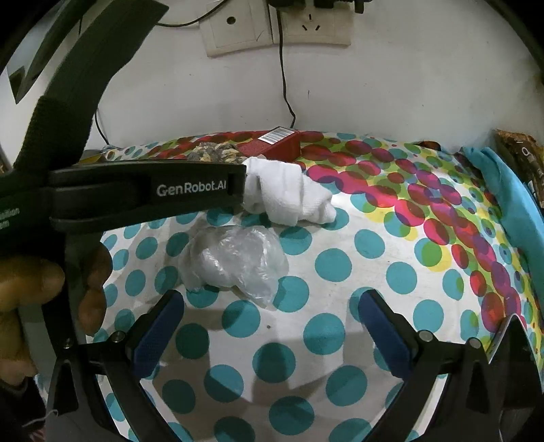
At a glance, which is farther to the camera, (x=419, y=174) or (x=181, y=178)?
(x=419, y=174)

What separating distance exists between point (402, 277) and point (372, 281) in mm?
23

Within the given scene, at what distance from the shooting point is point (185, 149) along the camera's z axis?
10.37 inches

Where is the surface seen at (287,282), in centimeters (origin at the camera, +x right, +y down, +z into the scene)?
(1.0, 3.3, 13.1)

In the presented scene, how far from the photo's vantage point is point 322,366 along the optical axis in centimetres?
9.6

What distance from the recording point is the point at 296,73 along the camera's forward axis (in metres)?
0.19

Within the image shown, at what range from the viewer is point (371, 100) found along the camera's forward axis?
193mm

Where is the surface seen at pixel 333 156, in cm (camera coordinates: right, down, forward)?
(6.5, -7.8, 20.5)

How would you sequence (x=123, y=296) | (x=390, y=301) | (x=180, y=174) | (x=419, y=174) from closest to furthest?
(x=180, y=174) → (x=390, y=301) → (x=123, y=296) → (x=419, y=174)

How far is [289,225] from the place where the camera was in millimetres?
145

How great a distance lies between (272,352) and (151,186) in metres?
0.10

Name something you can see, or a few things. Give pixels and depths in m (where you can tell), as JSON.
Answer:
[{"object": "ball", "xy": [214, 153], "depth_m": 0.163}, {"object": "crumpled clear plastic bag", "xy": [235, 262]}, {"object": "white sock", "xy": [289, 196], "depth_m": 0.131}, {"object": "red box", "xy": [279, 145], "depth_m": 0.182}]

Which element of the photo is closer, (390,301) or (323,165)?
(390,301)

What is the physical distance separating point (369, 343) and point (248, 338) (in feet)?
0.23

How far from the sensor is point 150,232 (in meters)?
0.18

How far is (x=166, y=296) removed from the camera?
3.65 inches

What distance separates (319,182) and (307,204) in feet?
0.19

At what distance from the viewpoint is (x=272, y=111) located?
24.1 cm
